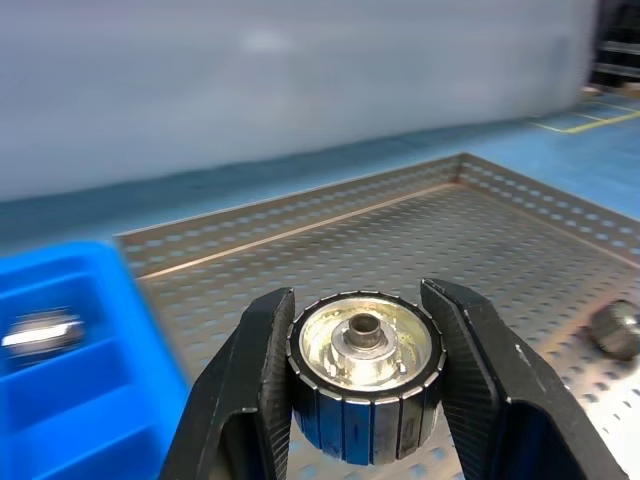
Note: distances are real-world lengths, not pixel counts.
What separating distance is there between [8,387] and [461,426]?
0.210 metres

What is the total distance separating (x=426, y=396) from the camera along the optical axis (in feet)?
0.243

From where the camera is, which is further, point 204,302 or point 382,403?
point 204,302

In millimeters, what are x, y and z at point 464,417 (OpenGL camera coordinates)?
(26, -32, -72)

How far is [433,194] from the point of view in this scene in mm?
487

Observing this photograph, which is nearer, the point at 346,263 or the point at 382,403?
the point at 382,403

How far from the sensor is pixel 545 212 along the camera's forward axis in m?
0.438

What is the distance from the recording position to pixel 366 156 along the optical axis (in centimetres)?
58.5

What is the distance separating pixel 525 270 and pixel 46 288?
1.234 feet

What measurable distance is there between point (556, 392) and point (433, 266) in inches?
12.25

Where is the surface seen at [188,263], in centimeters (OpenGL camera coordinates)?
(-11.6, -1.8, -34.3)

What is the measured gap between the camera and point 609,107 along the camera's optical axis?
0.950m

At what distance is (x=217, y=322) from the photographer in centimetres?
28.2

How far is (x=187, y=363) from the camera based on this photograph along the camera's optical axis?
25.1cm

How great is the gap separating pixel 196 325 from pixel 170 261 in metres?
0.080

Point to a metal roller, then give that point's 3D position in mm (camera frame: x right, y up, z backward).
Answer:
[366,376], at (9, -26, -76)

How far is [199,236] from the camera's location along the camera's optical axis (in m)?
0.343
